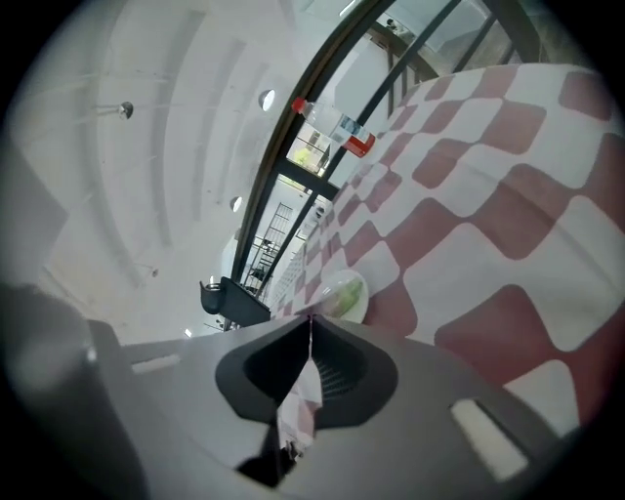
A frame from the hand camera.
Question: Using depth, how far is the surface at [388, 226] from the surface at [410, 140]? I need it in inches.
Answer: 7.6 inches.

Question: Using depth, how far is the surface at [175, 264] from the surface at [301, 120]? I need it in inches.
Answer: 204.4 inches.

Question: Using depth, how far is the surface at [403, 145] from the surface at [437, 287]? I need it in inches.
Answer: 11.1 inches.

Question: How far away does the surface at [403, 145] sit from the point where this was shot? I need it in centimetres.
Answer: 24.1 centimetres.

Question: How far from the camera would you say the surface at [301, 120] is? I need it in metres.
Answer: 0.403 metres.

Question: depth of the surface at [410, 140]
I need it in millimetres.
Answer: 224 millimetres.

